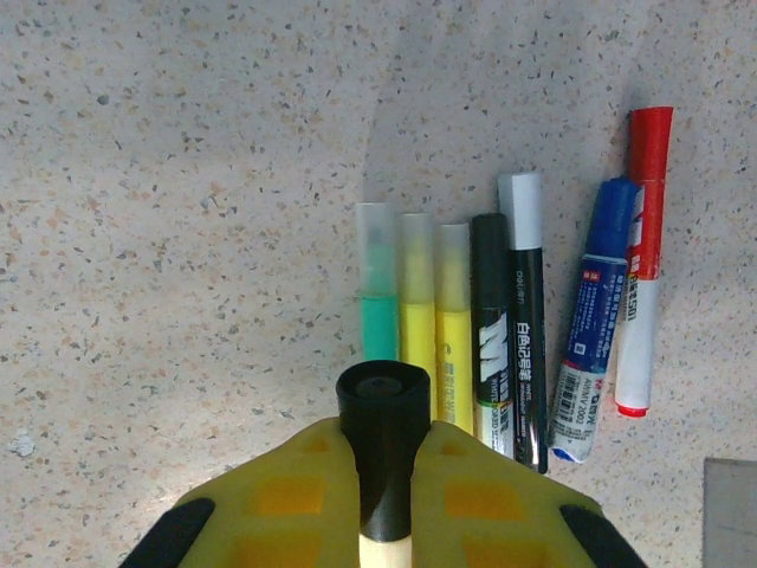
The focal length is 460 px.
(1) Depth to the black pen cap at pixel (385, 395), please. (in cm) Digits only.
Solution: 8.3
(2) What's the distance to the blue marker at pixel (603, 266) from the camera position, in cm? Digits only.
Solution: 19.9
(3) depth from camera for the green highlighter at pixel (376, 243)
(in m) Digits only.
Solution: 0.173
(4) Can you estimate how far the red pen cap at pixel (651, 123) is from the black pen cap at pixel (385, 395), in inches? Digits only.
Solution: 7.3
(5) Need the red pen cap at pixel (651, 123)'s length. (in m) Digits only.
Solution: 0.030
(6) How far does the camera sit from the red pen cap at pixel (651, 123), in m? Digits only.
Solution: 0.197
